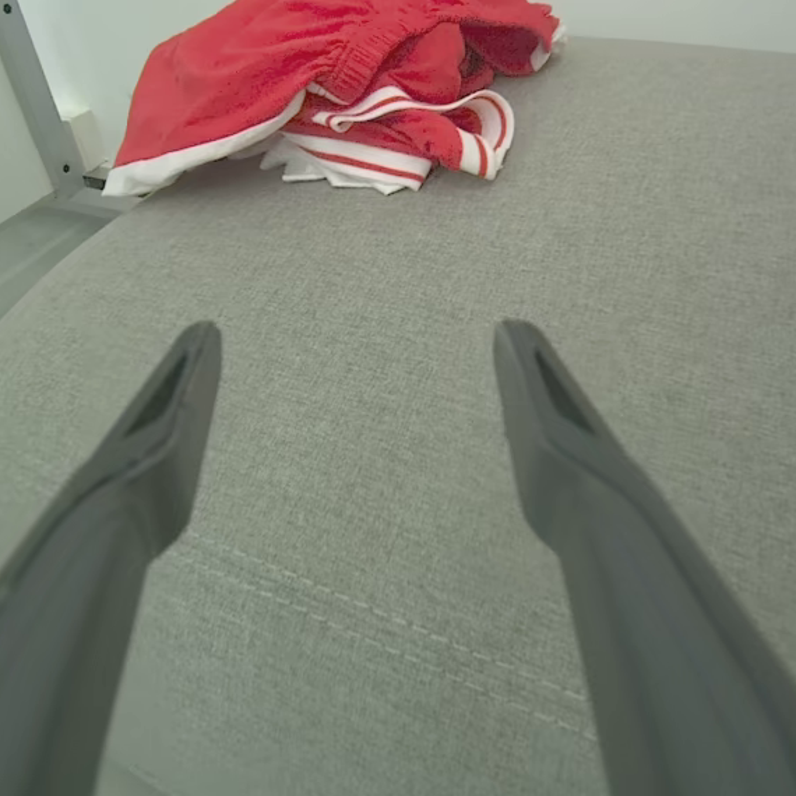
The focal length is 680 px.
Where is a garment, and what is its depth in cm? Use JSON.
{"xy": [347, 60], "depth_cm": 32.1}
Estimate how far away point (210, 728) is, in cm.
21.8
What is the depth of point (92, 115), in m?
1.010
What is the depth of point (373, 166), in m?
0.343
